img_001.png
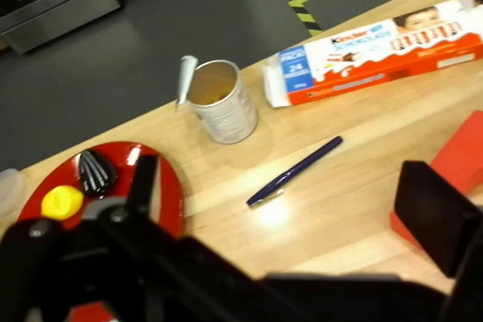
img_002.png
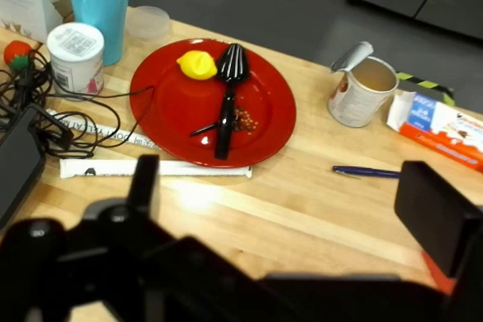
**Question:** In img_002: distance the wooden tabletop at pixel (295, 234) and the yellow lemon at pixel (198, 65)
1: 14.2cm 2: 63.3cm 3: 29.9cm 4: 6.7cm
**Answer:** 3

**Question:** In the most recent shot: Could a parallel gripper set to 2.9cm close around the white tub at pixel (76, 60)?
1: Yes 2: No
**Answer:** 2

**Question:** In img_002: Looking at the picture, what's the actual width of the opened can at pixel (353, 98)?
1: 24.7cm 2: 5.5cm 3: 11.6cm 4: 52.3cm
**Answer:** 3

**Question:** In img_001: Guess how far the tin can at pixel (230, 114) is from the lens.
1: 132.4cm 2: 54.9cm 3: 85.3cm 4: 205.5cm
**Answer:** 2

